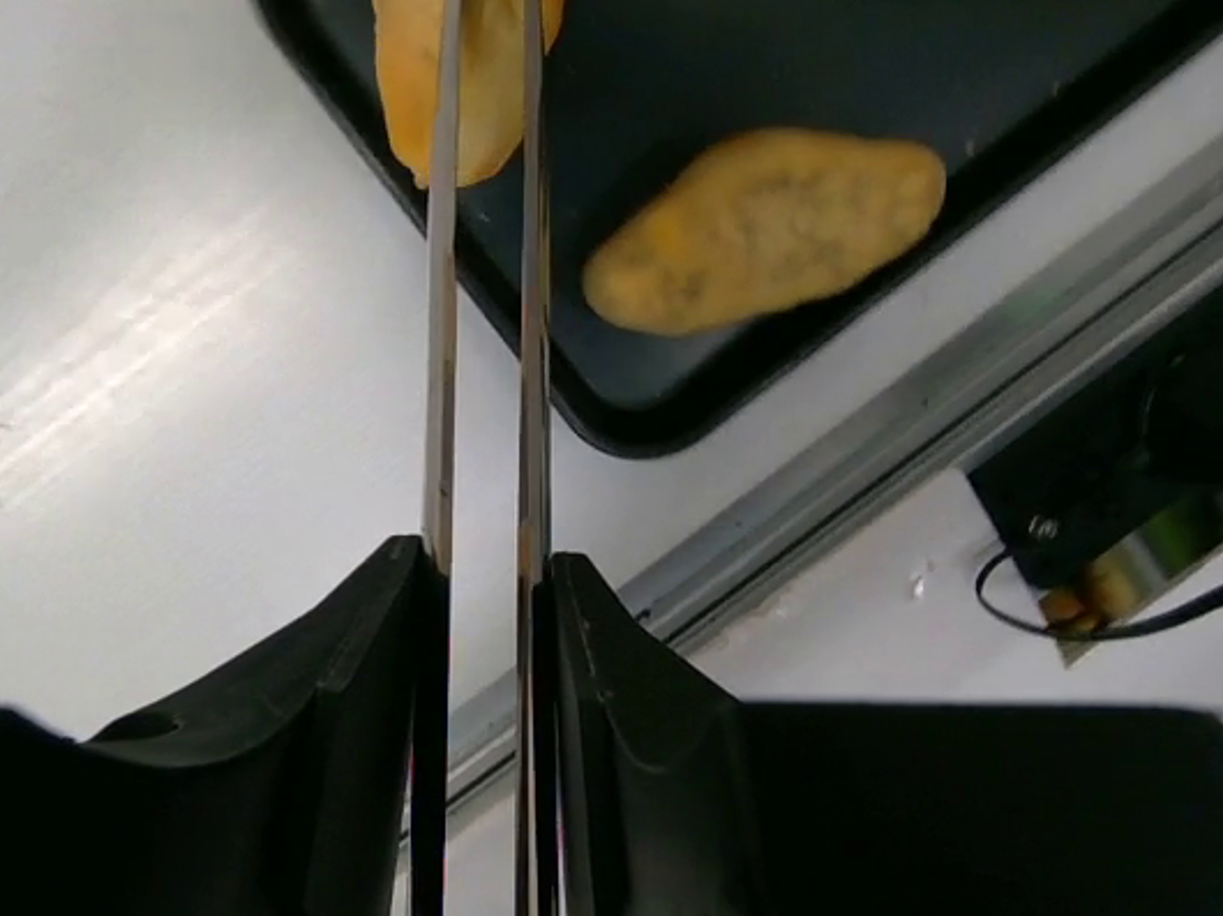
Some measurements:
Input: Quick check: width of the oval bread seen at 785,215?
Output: 0.062 meters.
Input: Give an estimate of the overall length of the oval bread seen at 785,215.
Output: 0.131 meters.
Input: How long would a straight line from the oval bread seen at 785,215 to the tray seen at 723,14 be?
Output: 0.081 meters.
